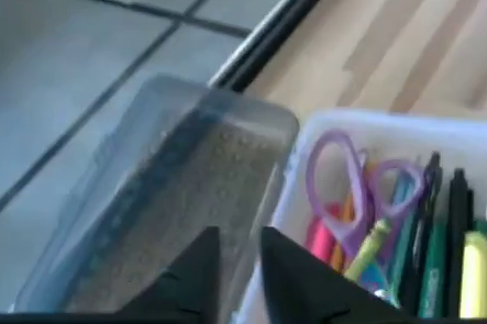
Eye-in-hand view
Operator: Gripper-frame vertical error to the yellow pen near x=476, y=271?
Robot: 6.1 cm down
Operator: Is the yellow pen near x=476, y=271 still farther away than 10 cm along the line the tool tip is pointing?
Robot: no
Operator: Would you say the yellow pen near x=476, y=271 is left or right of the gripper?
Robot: right
